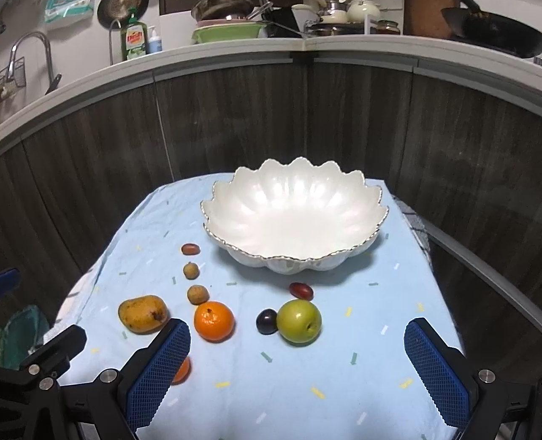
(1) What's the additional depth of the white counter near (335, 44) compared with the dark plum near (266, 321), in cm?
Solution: 26.1 centimeters
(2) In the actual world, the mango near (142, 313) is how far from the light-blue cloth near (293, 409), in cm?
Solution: 20.3 centimeters
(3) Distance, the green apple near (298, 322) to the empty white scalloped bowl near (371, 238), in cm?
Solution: 13.7 centimeters
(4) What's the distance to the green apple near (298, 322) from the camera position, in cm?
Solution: 24.7 centimeters
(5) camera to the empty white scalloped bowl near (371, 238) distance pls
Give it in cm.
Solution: 30.2 centimeters
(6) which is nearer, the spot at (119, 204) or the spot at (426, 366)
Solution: the spot at (426, 366)
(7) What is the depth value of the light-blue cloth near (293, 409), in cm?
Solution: 19.9 centimeters
